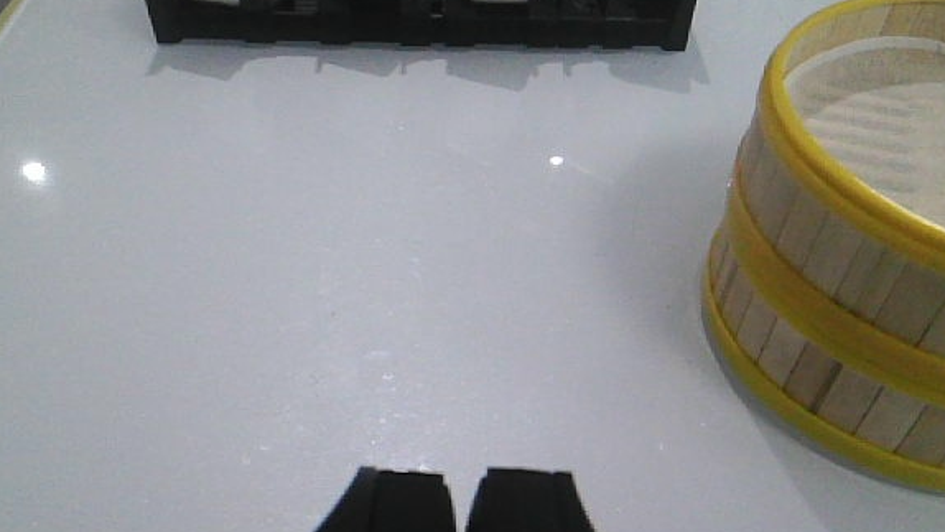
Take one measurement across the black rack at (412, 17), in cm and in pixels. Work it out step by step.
Actual size ~ 40.0 cm
Opposite edges: (150, 19), (690, 19)
Apparent size = 690 - 150 = 540 px
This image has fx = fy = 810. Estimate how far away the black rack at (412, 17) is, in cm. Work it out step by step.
Distance = focal length * actual size / apparent size = 810 * 40.0 / 540 = 60.0 cm
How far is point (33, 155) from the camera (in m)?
0.522
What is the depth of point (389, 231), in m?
0.479
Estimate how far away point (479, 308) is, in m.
0.438
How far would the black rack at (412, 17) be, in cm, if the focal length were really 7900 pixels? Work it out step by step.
Distance = focal length * actual size / apparent size = 7900 * 40.0 / 540 = 585.2 cm
